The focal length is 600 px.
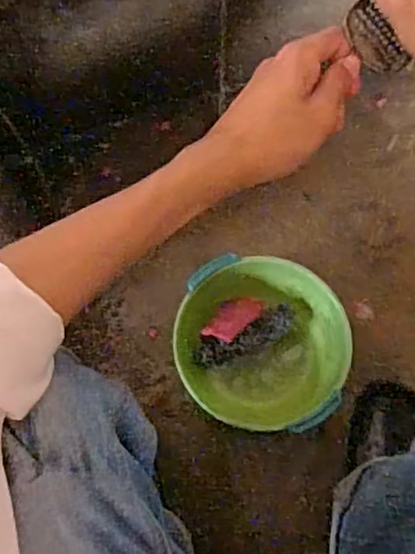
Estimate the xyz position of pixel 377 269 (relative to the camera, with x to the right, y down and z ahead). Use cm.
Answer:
(23.6, -1.0, 84.9)

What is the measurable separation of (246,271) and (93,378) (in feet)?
1.431

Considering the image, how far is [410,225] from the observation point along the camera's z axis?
855mm

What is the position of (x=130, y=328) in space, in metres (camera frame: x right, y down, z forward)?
(-0.104, 0.069, 0.804)

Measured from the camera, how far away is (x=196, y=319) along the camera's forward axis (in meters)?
0.734

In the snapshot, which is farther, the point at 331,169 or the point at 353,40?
the point at 331,169

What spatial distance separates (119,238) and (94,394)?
0.287ft

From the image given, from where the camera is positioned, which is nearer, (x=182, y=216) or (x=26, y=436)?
(x=26, y=436)

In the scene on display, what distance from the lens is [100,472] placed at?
1.053ft

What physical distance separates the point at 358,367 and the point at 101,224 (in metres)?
0.536

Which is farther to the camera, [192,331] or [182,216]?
[192,331]

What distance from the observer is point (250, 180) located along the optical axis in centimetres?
36.9

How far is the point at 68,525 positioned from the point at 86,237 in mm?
149

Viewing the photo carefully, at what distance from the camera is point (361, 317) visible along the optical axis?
32.62 inches

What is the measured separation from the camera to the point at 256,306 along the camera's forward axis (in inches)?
30.00

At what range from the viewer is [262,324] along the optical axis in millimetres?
765

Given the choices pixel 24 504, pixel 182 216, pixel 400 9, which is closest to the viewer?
pixel 24 504

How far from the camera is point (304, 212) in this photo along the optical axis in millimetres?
875

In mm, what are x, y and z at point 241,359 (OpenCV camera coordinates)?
(43, 104, 757)

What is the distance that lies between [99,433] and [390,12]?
324 mm

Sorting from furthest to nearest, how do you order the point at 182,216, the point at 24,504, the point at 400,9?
the point at 400,9
the point at 182,216
the point at 24,504

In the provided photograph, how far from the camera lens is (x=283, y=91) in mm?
376

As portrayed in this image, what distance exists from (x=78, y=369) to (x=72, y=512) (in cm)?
7.3
